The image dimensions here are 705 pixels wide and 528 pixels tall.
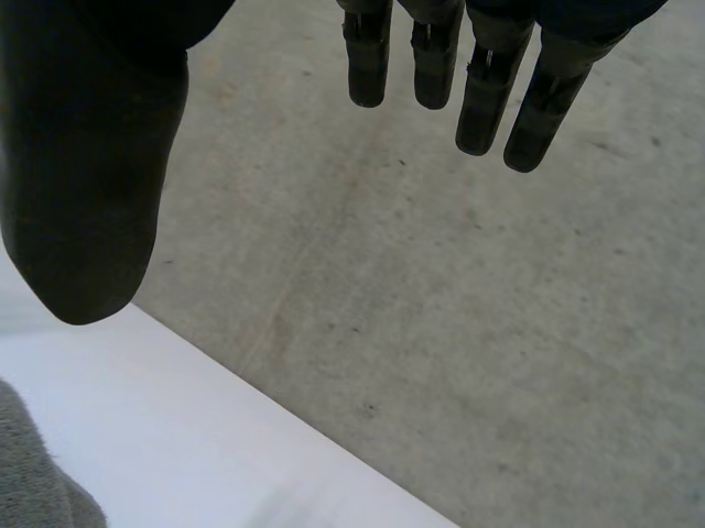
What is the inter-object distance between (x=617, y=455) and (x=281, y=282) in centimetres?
53.3

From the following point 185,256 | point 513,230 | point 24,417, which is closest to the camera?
point 24,417

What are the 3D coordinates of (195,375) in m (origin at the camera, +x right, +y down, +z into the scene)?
(-0.232, 0.175, 0.656)

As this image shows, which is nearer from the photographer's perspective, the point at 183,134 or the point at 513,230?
the point at 513,230

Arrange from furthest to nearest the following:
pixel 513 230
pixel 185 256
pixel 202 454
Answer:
1. pixel 185 256
2. pixel 513 230
3. pixel 202 454

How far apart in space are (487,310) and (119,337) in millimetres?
551

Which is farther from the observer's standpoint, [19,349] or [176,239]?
[176,239]

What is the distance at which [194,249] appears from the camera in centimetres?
74.3

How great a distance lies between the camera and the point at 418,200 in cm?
64.7

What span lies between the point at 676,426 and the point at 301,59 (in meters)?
0.751

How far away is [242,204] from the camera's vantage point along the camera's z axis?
722mm

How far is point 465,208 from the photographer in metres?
0.629

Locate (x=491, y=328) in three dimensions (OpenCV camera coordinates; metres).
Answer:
(0.203, 0.097, 0.616)

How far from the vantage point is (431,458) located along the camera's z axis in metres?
0.632

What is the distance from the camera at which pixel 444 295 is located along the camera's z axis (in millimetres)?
634

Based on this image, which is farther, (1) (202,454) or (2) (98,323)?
(2) (98,323)

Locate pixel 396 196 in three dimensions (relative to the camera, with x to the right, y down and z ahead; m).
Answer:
(0.071, -0.097, 0.656)

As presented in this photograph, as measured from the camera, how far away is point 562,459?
1.929 feet

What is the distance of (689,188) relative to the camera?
558 mm

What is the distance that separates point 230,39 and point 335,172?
0.305m

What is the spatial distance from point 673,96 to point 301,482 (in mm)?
695

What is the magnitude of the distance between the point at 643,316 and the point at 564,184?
20.3cm

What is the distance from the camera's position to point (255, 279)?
2.337 feet
